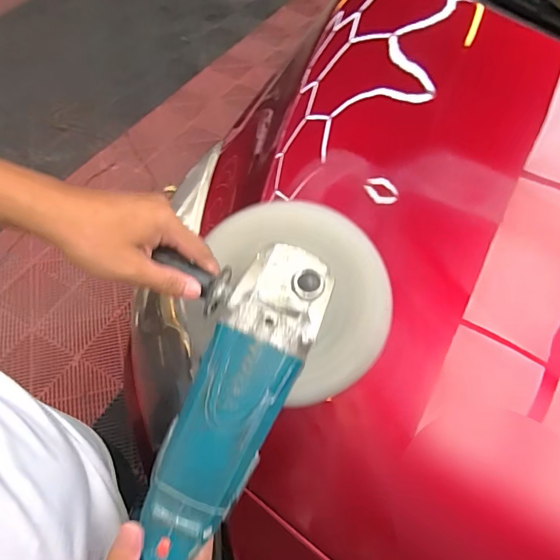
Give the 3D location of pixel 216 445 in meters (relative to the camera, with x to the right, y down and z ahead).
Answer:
(-0.053, 0.139, 0.344)

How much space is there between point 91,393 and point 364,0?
4.120ft

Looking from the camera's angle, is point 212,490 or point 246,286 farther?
point 246,286

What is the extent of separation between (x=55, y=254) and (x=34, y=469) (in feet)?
4.93

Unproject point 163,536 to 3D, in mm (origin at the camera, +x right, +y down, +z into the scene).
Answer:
(-96, 211, 331)

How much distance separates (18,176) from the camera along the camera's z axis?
1.174 ft

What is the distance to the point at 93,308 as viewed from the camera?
5.024 feet

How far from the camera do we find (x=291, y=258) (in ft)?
1.34

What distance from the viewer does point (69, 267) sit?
1.62 metres

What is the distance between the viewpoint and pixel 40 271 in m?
1.61

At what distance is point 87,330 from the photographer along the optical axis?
148.7cm

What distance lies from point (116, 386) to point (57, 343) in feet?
0.89

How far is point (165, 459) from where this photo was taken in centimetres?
35.3

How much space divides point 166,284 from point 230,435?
139 mm

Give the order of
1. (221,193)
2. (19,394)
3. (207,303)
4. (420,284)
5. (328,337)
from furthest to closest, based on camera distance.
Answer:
(221,193) > (420,284) > (328,337) > (207,303) > (19,394)

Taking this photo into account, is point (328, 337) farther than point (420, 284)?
No

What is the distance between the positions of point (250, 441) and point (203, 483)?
51 mm

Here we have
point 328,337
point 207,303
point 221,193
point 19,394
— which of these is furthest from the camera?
point 221,193

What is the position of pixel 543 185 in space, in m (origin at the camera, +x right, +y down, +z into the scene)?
(1.220, -0.415, 2.112)

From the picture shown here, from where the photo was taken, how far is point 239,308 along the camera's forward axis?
0.37 meters

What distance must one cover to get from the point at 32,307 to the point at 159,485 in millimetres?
1413

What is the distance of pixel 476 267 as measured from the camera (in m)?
0.52
